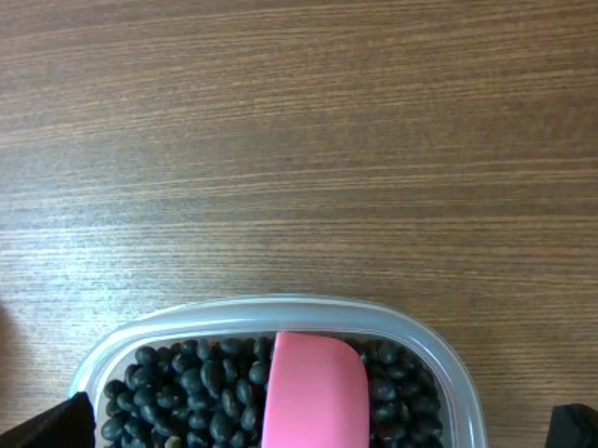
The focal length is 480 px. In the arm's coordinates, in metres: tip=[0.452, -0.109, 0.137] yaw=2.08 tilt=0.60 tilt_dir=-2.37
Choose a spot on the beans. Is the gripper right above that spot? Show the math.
Beans: at (177, 414)
Spot straight below the gripper: (365, 382)
Offset right in the image ≈ -0.077 m
Offset up in the image ≈ -0.018 m
Image right, in the arm's axes = (cos(yaw), sin(yaw)) = (cos(2.08), sin(2.08)) = (-0.487, 0.873)
Image up, in the arm's axes = (-sin(yaw), cos(yaw)) = (-0.873, -0.487)
Move = offset right × image right + offset up × image up = -0.077 × (-0.487, 0.873) + (-0.018) × (-0.873, -0.487) = (0.053, -0.058) m
Target = tip + move = (0.452, -0.109) + (0.053, -0.058) = (0.505, -0.167) m
Distance to move = √(0.053² + (-0.058)²) = 0.079 m
Lined up (within 0.02 m)? 0.079 ≥ 0.02, so no
